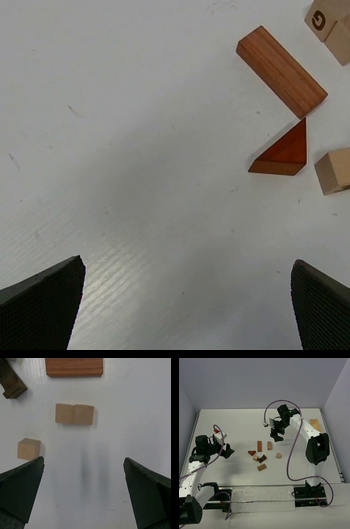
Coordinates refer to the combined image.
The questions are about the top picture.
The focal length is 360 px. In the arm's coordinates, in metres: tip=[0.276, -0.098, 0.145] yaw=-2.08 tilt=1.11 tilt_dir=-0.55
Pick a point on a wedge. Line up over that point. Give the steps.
Wedge: pixel (284, 152)
Going straight down, the gripper lands at: (179, 285)
Offset right in the image ~ 0.079 m
Offset up in the image ~ 0.104 m
Image right, in the arm's axes = (cos(yaw), sin(yaw)) = (cos(-2.08), sin(-2.08)) = (-0.487, -0.873)
Image up, in the arm's axes = (-sin(yaw), cos(yaw)) = (0.873, -0.487)
Move = offset right * image right + offset up * image up = 0.079 * (-0.487, -0.873) + 0.104 * (0.873, -0.487) = (0.052, -0.120) m
New position = tip + move = (0.276, -0.098) + (0.052, -0.120) = (0.328, -0.218) m
Distance to move = sqrt(0.052**2 + (-0.120)**2) = 0.131 m
Lined up before the move (within 0.02 m)? 0.131 >= 0.02, so no
